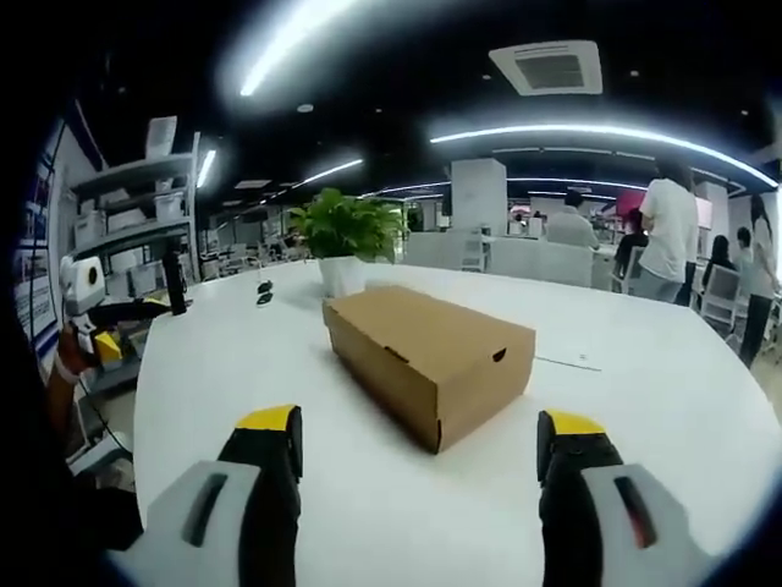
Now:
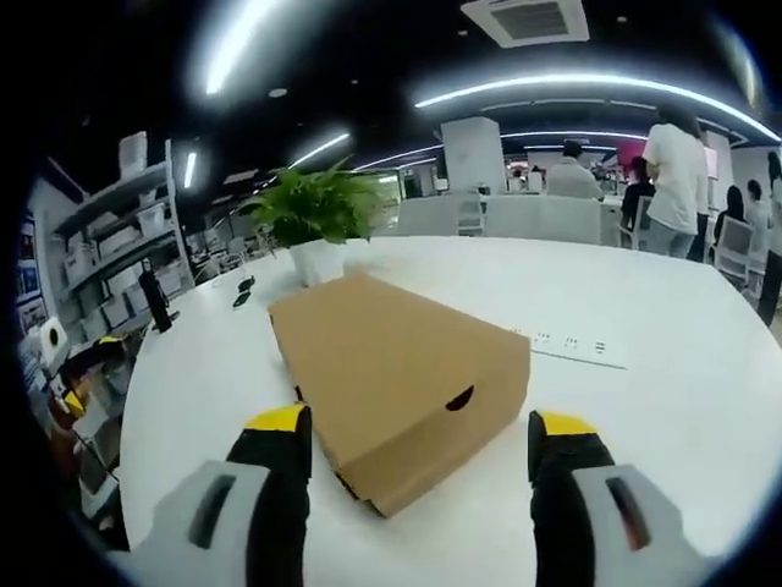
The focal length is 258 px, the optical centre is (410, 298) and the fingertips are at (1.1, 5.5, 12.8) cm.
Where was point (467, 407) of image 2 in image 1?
[499, 364]
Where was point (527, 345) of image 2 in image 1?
[533, 336]
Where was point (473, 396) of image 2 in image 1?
[503, 357]
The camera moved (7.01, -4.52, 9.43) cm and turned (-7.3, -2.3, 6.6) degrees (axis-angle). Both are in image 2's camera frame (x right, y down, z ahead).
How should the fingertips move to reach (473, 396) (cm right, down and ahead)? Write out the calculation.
Same point in image 1: (503, 357)
Lens distortion: small
Without the rotation = (503, 357) rotated by (7.3, 2.3, -6.6) degrees = (517, 312)
Parallax in y = 312 - 396 = -84 px
Pixels from centre = 312 - 298 = 14 px
Depth = (focal length * move down - pixels from centre * move ahead) / parallax = (258 * (-4.52) - 14 * 9.43) / (-84) = (-1166.16 - 132.02) / (-84) = -1298.18 / (-84) = 15.5 cm
Right of the camera ~ 4.1 cm
Down from the camera ~ 6.4 cm
Offset = (right, down, depth) - fingertips = (4.1, 6.4, 15.5) - (1.1, 5.5, 12.8) = (3.0, 0.9, 2.7) cm
Is that point where the fingertips would close? no
